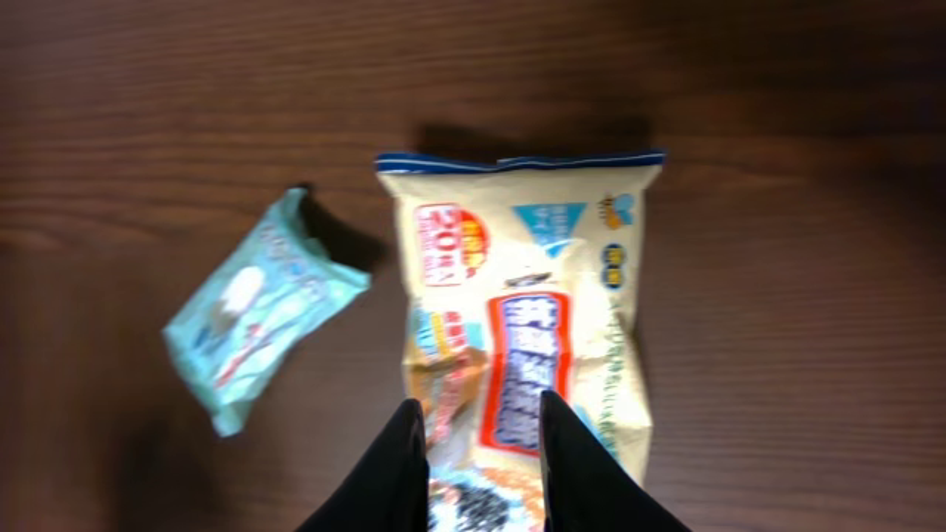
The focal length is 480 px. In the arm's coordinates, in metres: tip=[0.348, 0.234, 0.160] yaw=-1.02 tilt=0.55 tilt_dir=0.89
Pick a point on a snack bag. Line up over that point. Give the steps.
Snack bag: pixel (521, 229)
Spot straight below the gripper: (526, 362)
Gap right in the picture: about 0.000 m
Gap up in the picture: about 0.059 m
Picture right, in the arm's axes = (cos(yaw), sin(yaw)) = (cos(-1.02), sin(-1.02)) = (0.523, -0.852)
Picture up, in the arm's axes = (-sin(yaw), cos(yaw)) = (0.852, 0.523)
Move = gap right * picture right + gap up * picture up = 0.000 * (0.523, -0.852) + 0.059 * (0.852, 0.523) = (0.050, 0.031) m
Target = tip + move = (0.348, 0.234) + (0.050, 0.031) = (0.398, 0.265) m
Distance to move = sqrt(0.050^2 + 0.031^2) = 0.059 m
Lined up already (within 0.02 m)? 0.059 >= 0.02, so no
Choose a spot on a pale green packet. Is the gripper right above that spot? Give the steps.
Pale green packet: pixel (277, 288)
Spot straight below the gripper: (526, 362)
Gap right in the picture: about -0.132 m
Gap up in the picture: about 0.034 m
Picture right, in the arm's axes = (cos(yaw), sin(yaw)) = (cos(-1.02), sin(-1.02)) = (0.523, -0.852)
Picture up, in the arm's axes = (-sin(yaw), cos(yaw)) = (0.852, 0.523)
Move = gap right * picture right + gap up * picture up = -0.132 * (0.523, -0.852) + 0.034 * (0.852, 0.523) = (-0.040, 0.130) m
Target = tip + move = (0.348, 0.234) + (-0.040, 0.130) = (0.308, 0.364) m
Distance to move = sqrt((-0.040)^2 + 0.130^2) = 0.136 m
Lined up (within 0.02 m)? 0.136 >= 0.02, so no
